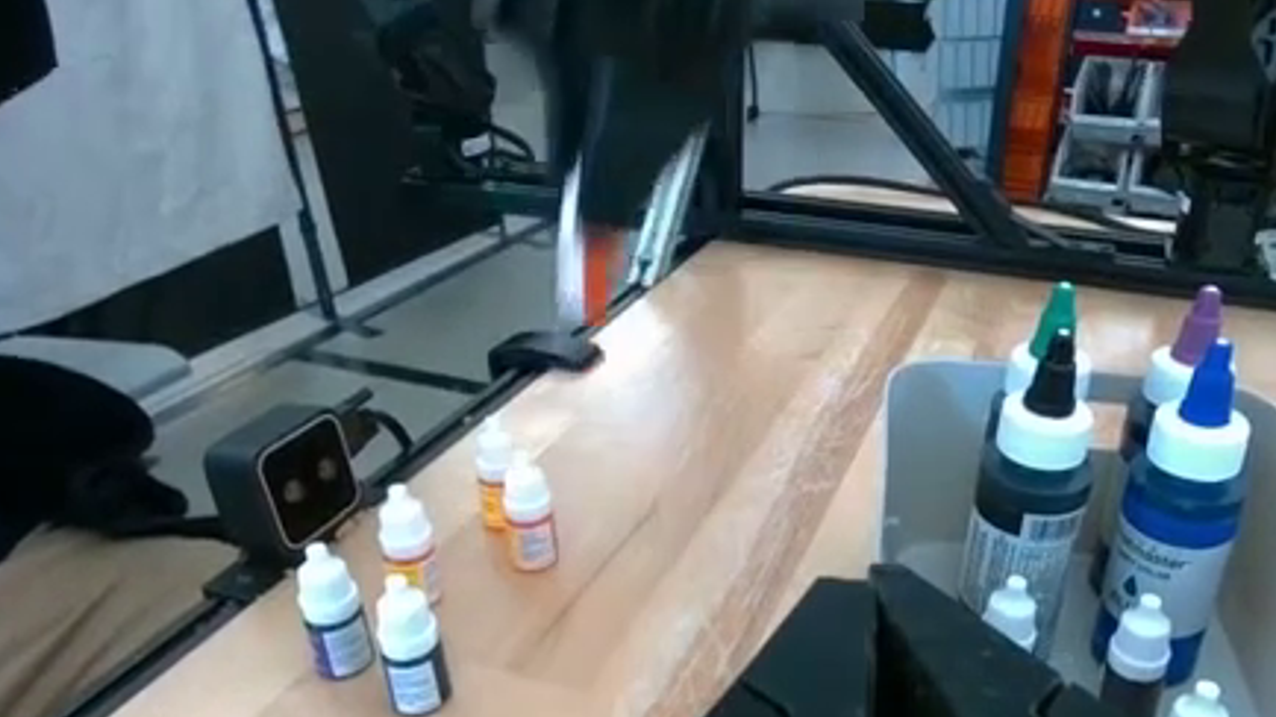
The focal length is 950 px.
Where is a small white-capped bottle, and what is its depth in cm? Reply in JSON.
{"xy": [330, 592], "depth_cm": 30.4}
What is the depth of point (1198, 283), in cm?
62.7
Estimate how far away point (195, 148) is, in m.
2.215
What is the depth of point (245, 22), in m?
2.278
